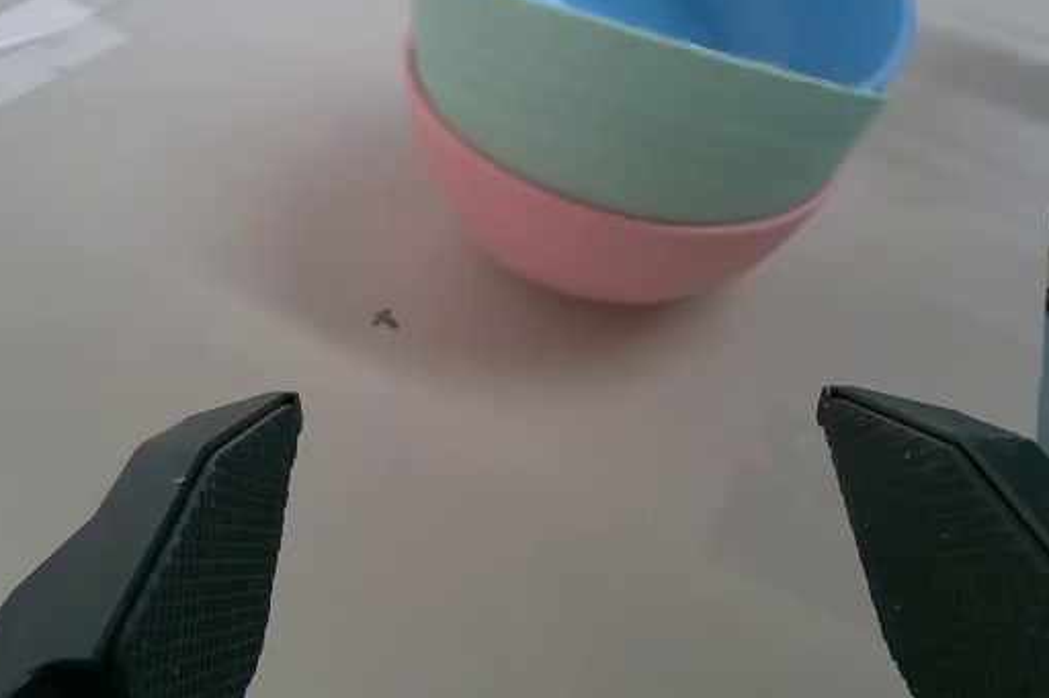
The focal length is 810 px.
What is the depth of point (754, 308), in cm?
26.4
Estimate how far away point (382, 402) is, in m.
0.225
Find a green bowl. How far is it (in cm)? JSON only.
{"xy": [619, 109], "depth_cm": 18.3}
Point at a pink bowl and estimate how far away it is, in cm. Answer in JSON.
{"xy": [607, 242], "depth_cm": 21.1}
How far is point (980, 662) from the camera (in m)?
0.070
